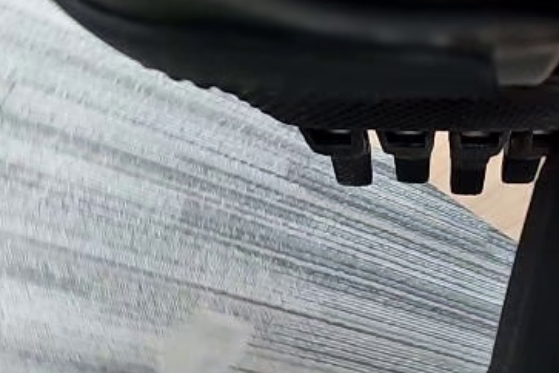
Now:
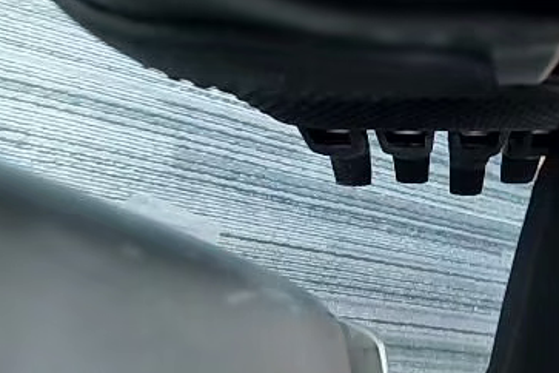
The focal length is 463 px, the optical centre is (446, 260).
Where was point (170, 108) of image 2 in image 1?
[186, 165]
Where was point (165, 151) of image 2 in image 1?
[174, 206]
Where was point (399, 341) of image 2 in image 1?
out of view
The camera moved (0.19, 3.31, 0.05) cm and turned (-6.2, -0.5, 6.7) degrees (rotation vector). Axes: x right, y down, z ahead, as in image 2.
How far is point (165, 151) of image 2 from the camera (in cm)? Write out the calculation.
In image 1: (174, 206)
Lens distortion: small
Without the rotation = (174, 206) rotated by (6.2, 0.5, -6.7) degrees = (168, 187)
Shift in y = 187 - 151 = 36 px
Pixels from centre = 187 - 260 = -73 px
Depth = (focal length * move down - pixels from centre * move ahead) / shift = (463 * 3.31 - (-73) * 0.05) / 36 = (1532.53 - (-3.65)) / 36 = 1536.18 / 36 = 42.7 cm
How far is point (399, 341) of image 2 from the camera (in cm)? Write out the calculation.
In image 1: out of view, so can't triangulate
Depth: about 49.6 cm
